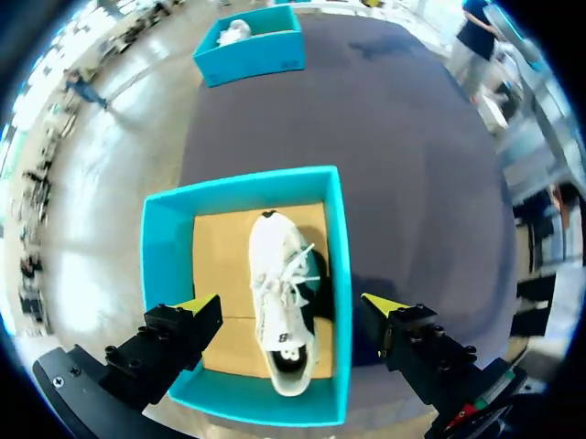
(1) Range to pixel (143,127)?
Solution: About 23.3 inches
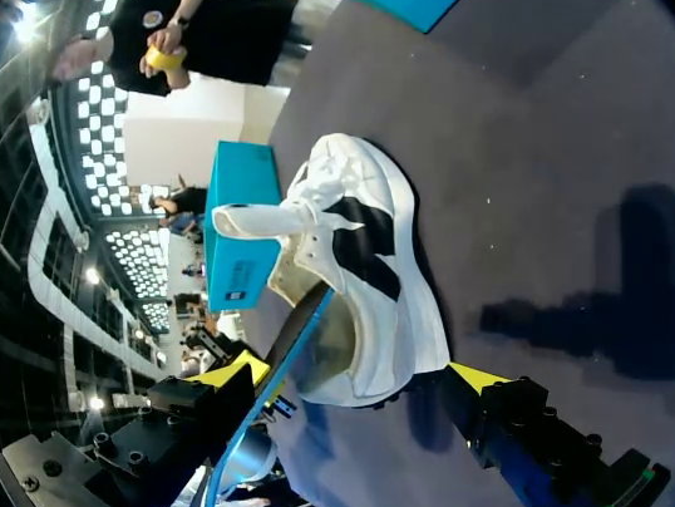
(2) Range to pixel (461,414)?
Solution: About 3.1 inches
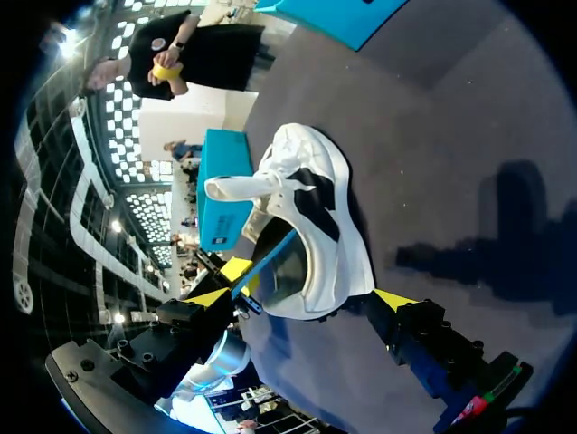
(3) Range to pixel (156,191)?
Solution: About 227.1 inches
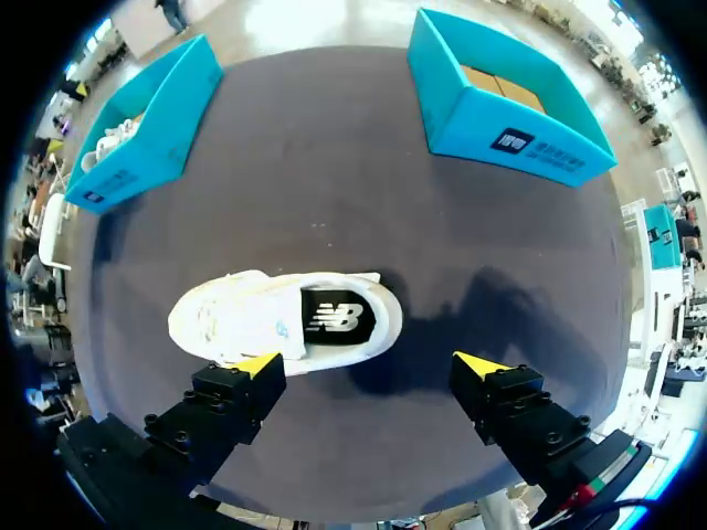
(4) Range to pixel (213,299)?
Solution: About 8.0 inches
